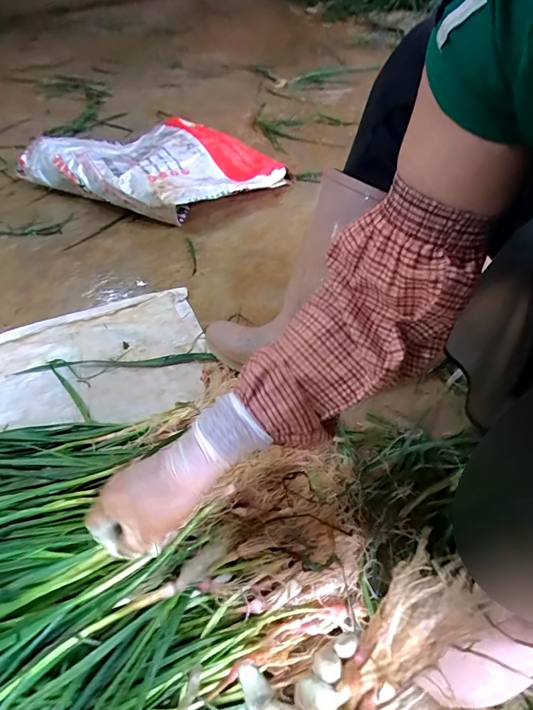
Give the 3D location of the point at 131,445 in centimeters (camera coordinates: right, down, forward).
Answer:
(-17.8, 12.0, 53.0)

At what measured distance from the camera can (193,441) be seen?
0.333 metres

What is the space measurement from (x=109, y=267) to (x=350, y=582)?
0.808m

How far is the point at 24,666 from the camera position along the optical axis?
1.127 ft

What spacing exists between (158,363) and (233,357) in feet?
0.506

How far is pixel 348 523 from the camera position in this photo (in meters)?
0.491

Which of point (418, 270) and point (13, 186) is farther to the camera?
point (13, 186)

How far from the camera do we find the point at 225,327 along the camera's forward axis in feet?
2.242

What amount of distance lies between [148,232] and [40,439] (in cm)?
59.5

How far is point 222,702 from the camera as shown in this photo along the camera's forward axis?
373 millimetres

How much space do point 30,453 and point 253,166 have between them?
2.941 ft

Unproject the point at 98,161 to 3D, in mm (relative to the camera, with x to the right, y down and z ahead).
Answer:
(-428, -494, 1026)

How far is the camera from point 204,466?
328 mm

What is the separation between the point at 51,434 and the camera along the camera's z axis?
0.610 metres

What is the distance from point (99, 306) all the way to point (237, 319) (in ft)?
0.947

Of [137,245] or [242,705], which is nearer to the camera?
[242,705]

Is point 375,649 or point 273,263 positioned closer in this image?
point 375,649

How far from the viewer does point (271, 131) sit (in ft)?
4.788

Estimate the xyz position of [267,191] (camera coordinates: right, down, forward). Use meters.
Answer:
(0.002, -0.455, 1.121)

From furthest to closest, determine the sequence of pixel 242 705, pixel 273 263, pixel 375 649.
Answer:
pixel 273 263 > pixel 242 705 > pixel 375 649

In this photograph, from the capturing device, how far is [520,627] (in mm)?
364

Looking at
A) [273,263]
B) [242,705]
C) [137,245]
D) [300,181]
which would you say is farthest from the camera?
[300,181]

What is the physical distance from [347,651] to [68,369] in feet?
2.076
